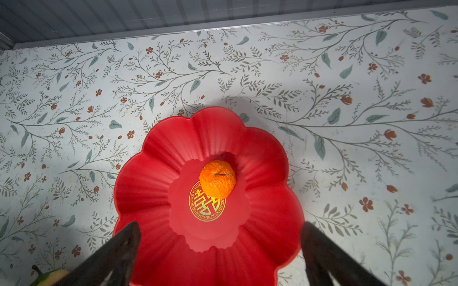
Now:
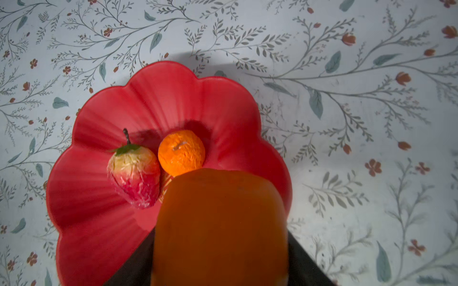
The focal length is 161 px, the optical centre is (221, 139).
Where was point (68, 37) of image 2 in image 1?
[128, 75]
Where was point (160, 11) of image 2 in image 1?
[200, 63]
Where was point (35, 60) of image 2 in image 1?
[100, 90]
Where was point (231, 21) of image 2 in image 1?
[255, 76]
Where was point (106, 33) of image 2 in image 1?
[157, 76]
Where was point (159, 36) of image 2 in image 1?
[198, 82]
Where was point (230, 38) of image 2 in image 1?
[253, 89]
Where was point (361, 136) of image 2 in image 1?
[356, 177]
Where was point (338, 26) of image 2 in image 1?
[338, 88]
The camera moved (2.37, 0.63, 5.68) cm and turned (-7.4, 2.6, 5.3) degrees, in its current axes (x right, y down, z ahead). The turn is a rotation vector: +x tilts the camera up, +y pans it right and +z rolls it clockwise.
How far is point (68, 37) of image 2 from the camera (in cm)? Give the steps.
Match in image 1: (128, 75)
Lens distortion: small, but non-square pixels can throw off triangulation
Depth ≈ 27.7 cm
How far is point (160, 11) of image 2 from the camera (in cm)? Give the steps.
Match in image 1: (200, 63)
Lens distortion: small, but non-square pixels can throw off triangulation
Depth ≈ 25.5 cm
